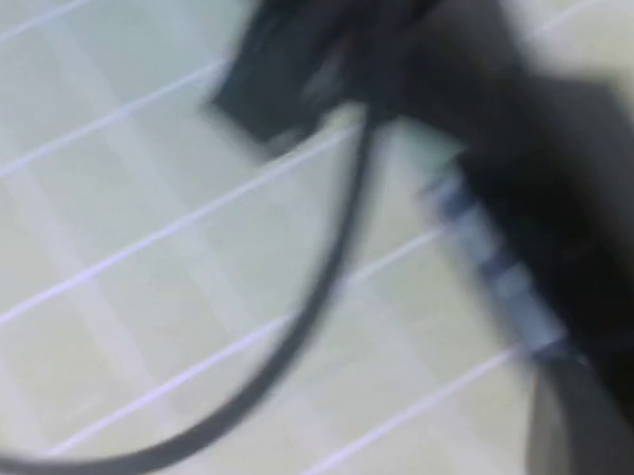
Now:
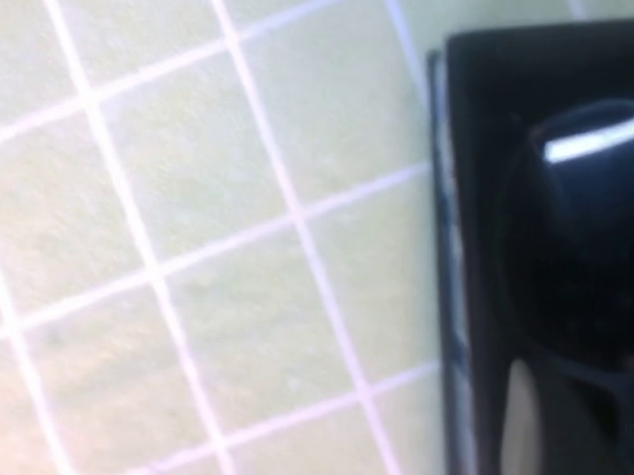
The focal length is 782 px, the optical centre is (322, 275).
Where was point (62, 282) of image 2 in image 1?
[182, 357]
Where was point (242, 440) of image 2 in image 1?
[341, 455]
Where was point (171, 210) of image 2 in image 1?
[260, 290]
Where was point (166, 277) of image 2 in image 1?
[263, 339]
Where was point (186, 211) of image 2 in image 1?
[272, 289]
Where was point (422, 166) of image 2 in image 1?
[436, 233]
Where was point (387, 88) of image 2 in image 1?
[401, 186]
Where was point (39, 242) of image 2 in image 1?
[161, 330]
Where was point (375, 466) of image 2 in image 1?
[448, 456]
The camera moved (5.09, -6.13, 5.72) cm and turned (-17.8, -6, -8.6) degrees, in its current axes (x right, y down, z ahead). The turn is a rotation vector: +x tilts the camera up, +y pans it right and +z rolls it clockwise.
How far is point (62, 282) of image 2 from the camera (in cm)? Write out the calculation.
Match in image 1: (182, 357)
Lens distortion: small
Without the rotation = (182, 357) rotated by (17.8, 6, 8.6) degrees = (271, 97)
Shift in x = 271 − 62 = 209 px
Pixels from centre = 271 − 322 = -51 px
Depth = (focal length × move right − pixels from centre × move ahead) / shift = (782 × 5.09 − (-51) × 5.72) / 209 = (3980.38 − (-291.72)) / 209 = 4272.1 / 209 = 20.4 cm
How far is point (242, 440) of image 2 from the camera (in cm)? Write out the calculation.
Match in image 1: (341, 455)
Lens distortion: small
Without the rotation = (341, 455) rotated by (17.8, 6, 8.6) degrees = (414, 217)
Shift in y = 217 − 440 = -223 px
Pixels from centre = 217 − 275 = -58 px
Depth = (focal length × move down − pixels from centre × move ahead) / shift = (782 × (-6.13) − (-58) × 5.72) / (-223) = (-4793.66 − (-331.76)) / (-223) = -4461.9 / (-223) = 20.0 cm
